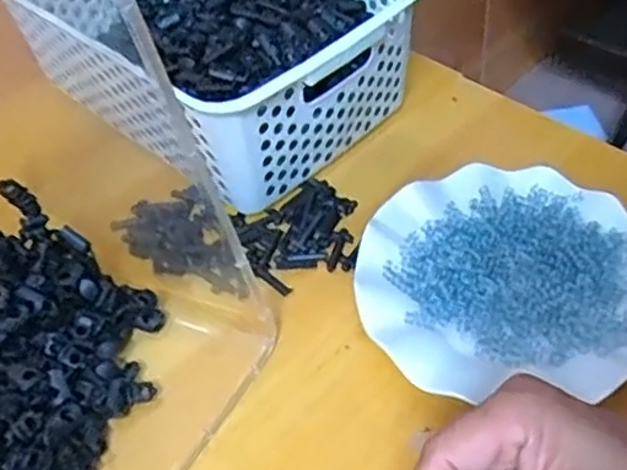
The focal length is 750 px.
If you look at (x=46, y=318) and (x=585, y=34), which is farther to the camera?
(x=585, y=34)

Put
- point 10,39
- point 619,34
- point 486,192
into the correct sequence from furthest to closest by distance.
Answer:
1. point 619,34
2. point 10,39
3. point 486,192

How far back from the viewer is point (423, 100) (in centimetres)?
61.6

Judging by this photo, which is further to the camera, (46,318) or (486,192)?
(486,192)

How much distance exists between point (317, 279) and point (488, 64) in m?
1.104

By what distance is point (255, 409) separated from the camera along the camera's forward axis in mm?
444

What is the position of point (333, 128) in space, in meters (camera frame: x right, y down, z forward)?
(0.014, -0.077, 0.532)

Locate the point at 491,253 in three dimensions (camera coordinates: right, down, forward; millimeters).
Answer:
(113, 12, 467)

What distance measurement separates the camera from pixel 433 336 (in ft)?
1.463

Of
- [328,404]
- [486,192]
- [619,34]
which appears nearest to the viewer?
[328,404]

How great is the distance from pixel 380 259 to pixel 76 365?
191 millimetres

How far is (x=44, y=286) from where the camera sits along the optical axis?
1.491 feet

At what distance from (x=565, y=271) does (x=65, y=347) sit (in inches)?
11.96

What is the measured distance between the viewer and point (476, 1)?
1311 mm

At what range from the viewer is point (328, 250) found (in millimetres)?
508

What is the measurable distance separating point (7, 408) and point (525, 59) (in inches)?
49.84

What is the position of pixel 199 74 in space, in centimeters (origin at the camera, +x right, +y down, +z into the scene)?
(-8.1, -11.5, 53.5)

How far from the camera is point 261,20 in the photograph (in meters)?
0.548

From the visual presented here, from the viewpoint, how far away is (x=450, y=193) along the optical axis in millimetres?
509

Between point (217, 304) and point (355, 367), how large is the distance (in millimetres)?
100

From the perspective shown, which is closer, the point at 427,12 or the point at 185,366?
the point at 185,366

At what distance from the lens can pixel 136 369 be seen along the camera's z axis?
17.80 inches

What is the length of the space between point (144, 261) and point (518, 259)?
0.251 metres
